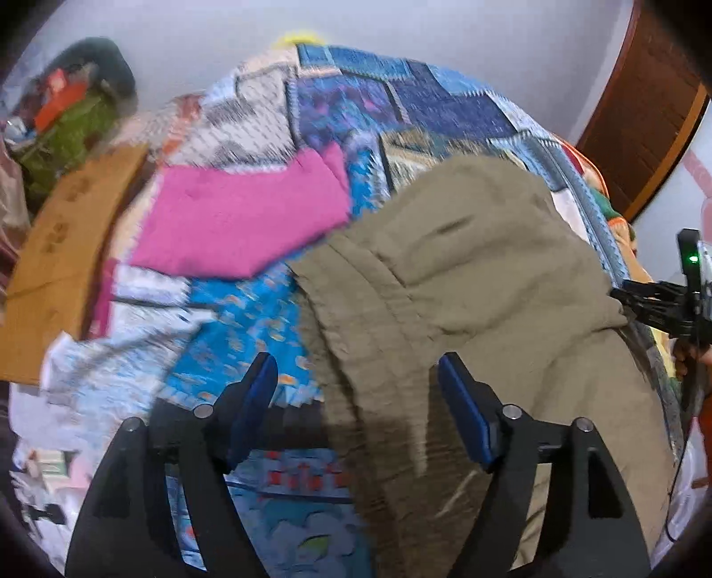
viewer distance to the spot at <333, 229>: 22.5 centimetres.
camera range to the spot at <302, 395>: 15.0 centimetres.
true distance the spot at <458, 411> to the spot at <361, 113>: 45.5 centimetres.
